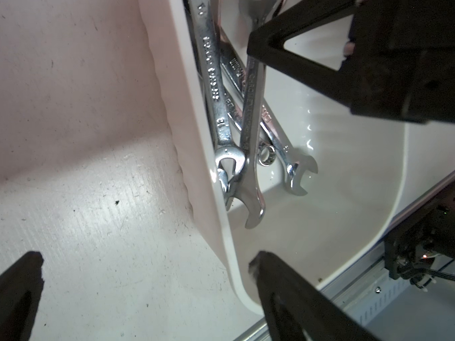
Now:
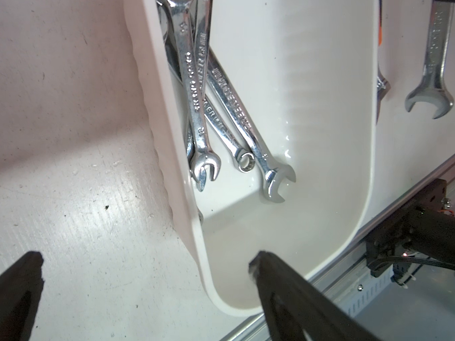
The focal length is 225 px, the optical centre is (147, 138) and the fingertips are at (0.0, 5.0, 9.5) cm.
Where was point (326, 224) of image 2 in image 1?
[352, 219]
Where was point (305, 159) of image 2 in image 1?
[328, 149]
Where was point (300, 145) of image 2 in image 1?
[324, 135]
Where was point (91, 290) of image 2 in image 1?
[101, 287]
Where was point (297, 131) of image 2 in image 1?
[320, 120]
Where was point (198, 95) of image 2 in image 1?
[218, 83]
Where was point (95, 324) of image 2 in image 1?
[104, 323]
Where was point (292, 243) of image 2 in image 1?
[316, 239]
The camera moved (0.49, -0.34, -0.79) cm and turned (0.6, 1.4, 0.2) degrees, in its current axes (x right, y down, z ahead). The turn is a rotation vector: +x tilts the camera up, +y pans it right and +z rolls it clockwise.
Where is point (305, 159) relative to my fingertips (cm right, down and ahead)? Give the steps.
Match in image 1: (328, 149)
Lens distortion: small, but non-square pixels can throw off triangulation
Depth ~ 21.6 cm
Right of the camera ~ 15.2 cm
Down from the camera ~ 1.8 cm
Offset = (right, down, depth) - fingertips = (15.2, 1.8, 21.6) - (0.0, 5.0, 9.5) = (15.2, -3.2, 12.1) cm
Would the fingertips close on that exact spot? no
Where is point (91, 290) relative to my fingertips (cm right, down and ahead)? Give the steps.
Match in image 1: (101, 287)
Lens distortion: small
Without the rotation = (101, 287) rotated by (-0.6, -1.4, -0.2) degrees = (95, 291)
Shift in x = 95 - 91 = 4 px, too small to triangulate
Depth ~ 17.5 cm
Right of the camera ~ -4.4 cm
Down from the camera ~ 11.1 cm
Offset = (right, down, depth) - fingertips = (-4.4, 11.1, 17.5) - (0.0, 5.0, 9.5) = (-4.4, 6.1, 8.0) cm
Would the fingertips close on that exact spot? no
